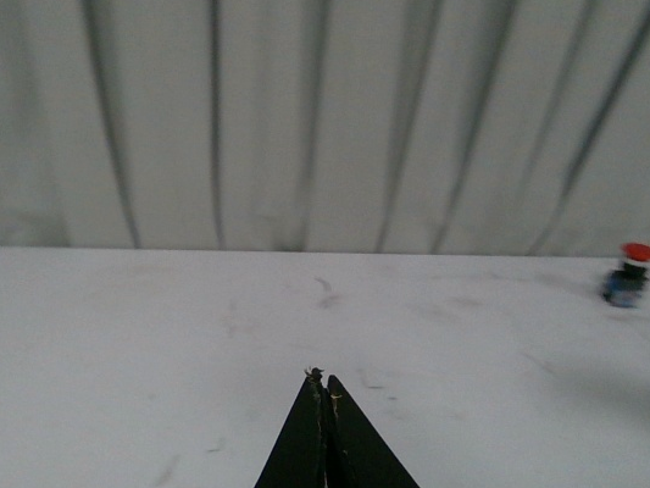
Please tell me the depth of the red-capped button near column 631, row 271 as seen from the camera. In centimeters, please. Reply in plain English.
In this image, the depth of the red-capped button near column 631, row 271 is roughly 58 centimeters.
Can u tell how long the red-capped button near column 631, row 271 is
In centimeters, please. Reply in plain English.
The estimated length of the red-capped button near column 631, row 271 is 8 centimeters.
